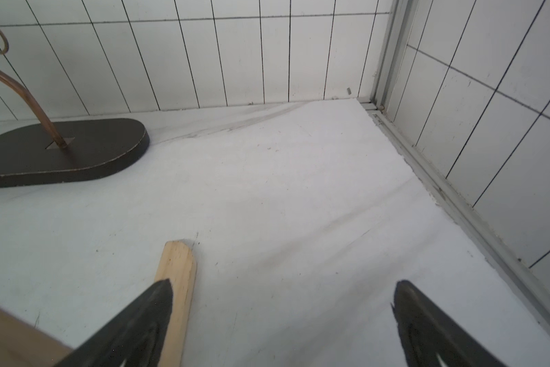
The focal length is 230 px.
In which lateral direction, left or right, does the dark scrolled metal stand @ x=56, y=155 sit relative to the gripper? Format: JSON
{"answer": "left"}
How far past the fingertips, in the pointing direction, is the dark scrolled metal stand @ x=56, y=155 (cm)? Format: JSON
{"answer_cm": 20.4}
